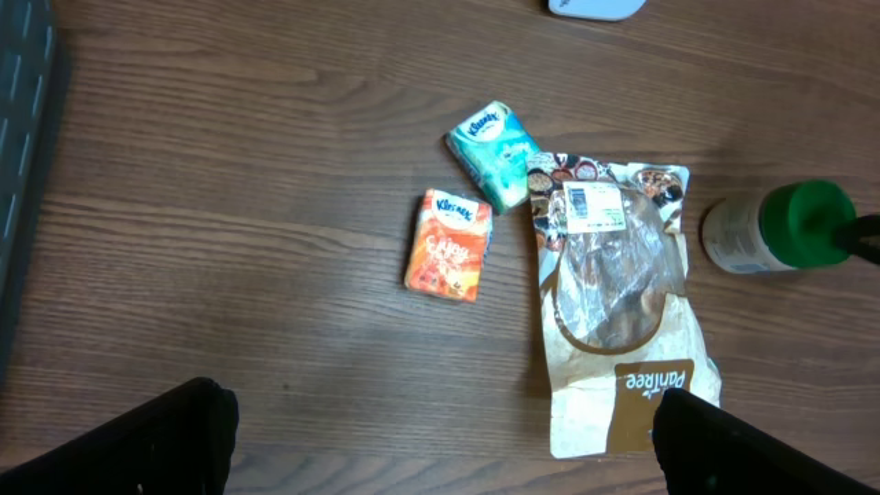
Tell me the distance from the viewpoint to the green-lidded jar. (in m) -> 0.338
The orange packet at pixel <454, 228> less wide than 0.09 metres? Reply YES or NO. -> YES.
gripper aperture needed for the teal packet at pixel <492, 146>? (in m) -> 0.055
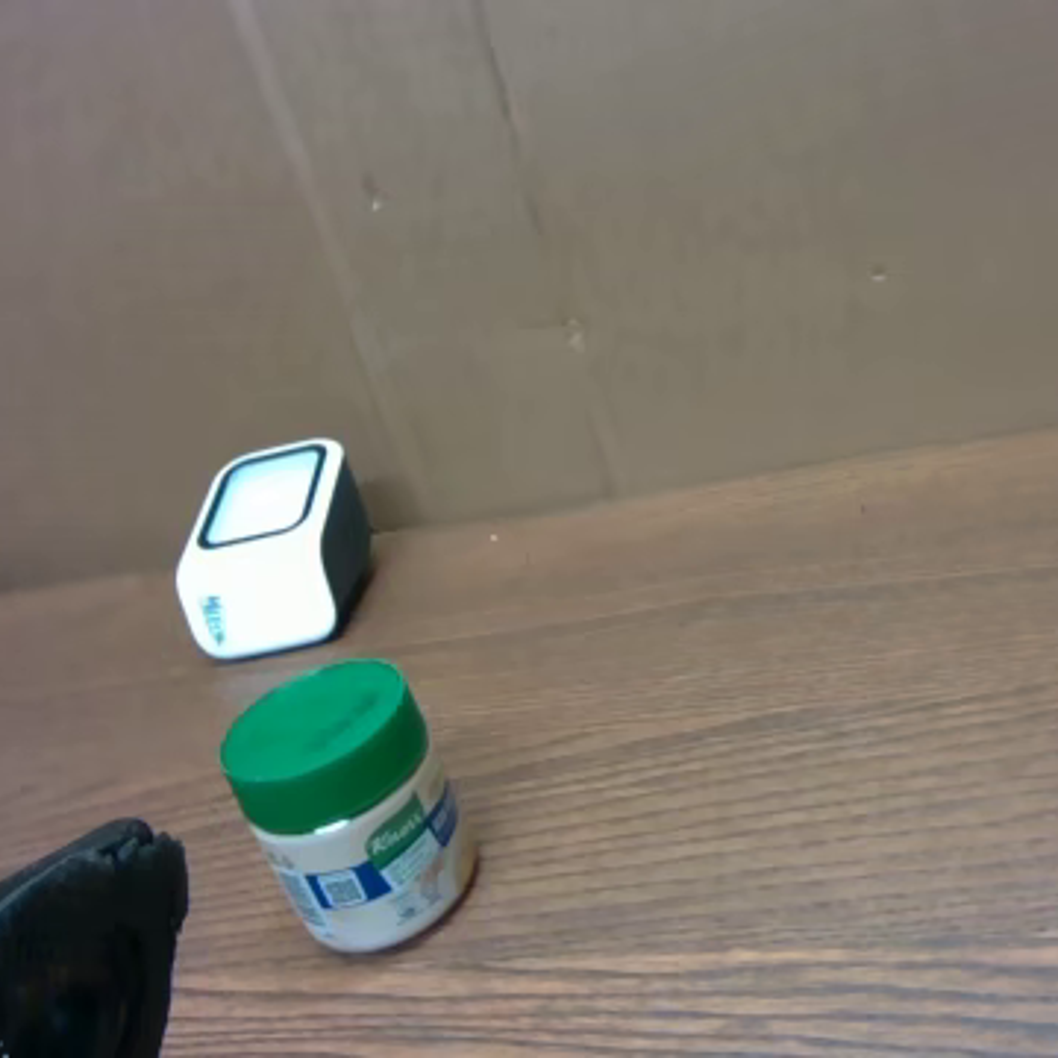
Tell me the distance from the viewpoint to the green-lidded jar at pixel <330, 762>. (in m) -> 0.302
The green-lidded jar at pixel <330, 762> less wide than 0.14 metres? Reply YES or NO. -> YES.
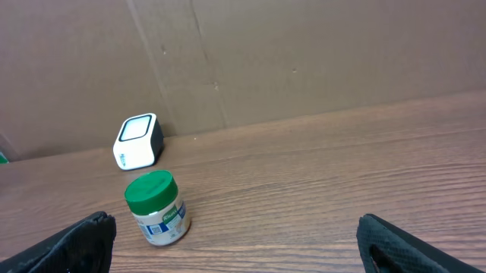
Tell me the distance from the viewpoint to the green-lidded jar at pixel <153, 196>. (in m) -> 0.302
